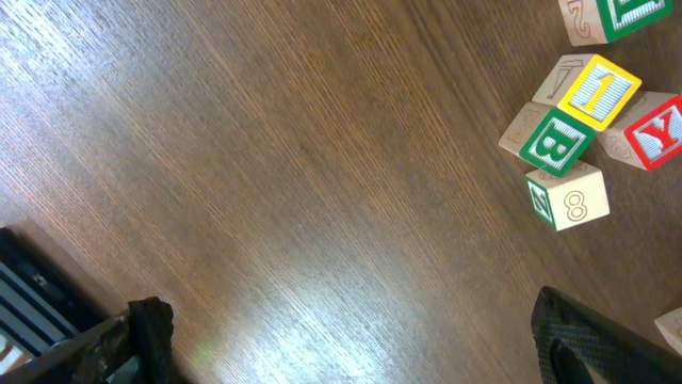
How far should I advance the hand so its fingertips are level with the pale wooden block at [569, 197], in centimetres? About 10.5 centimetres along the axis.
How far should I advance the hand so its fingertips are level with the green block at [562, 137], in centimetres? About 11.0 centimetres along the axis.
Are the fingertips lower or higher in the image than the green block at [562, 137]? In the image, the fingertips appear lower than the green block at [562, 137].
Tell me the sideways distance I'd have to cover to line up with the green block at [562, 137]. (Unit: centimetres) 12.0 centimetres to the right.
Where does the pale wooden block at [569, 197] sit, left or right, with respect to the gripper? The pale wooden block at [569, 197]? right.
